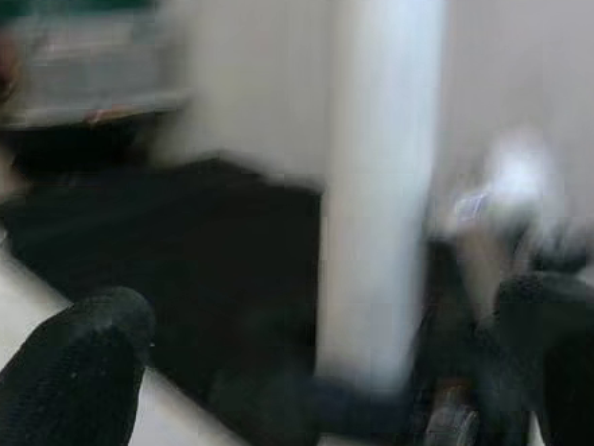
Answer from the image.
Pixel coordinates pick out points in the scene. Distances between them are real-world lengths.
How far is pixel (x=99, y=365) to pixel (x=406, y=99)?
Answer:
15.8 centimeters or so.
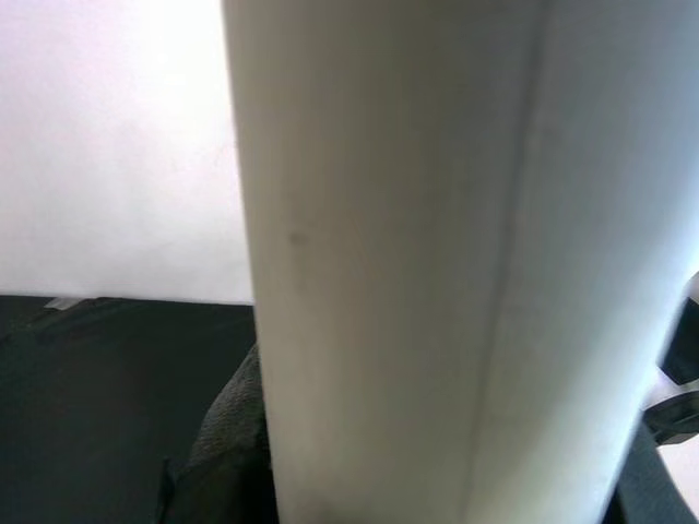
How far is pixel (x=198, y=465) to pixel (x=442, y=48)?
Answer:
6.3 centimeters or so.
